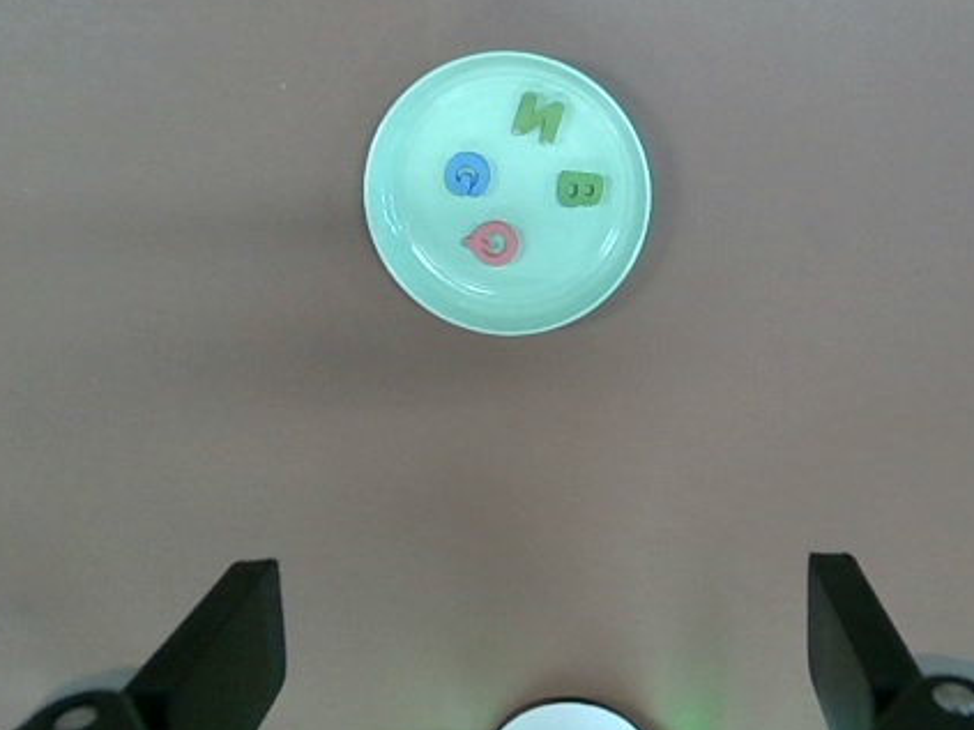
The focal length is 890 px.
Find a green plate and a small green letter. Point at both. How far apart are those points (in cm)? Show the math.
Green plate: at (510, 173), depth ≈ 63.5 cm
Small green letter: at (530, 116), depth ≈ 62.6 cm
Gap across the image ≈ 4.3 cm
Depth gap = 63.5 − 62.6 = 0.9 cm
Distance = √(gap across the image² + depth gap²) = √(4.3² + 0.9²) = 4.4 cm
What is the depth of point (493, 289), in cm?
64.9
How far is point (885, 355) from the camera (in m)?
0.663
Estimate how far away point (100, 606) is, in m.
0.716
